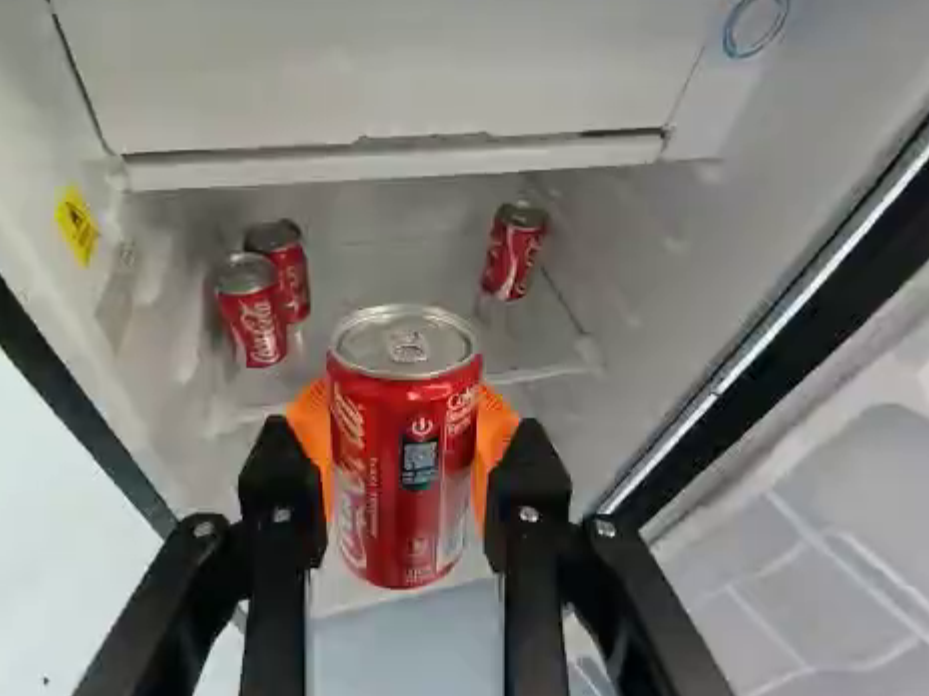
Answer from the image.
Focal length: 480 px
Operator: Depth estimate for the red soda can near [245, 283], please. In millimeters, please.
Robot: Somewhere near 413 mm.
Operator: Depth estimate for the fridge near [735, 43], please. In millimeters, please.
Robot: Somewhere near 275 mm.
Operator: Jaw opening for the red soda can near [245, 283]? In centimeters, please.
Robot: Maybe 4.7 cm.
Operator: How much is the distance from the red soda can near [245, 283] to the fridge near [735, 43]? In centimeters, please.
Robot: roughly 38.1 cm
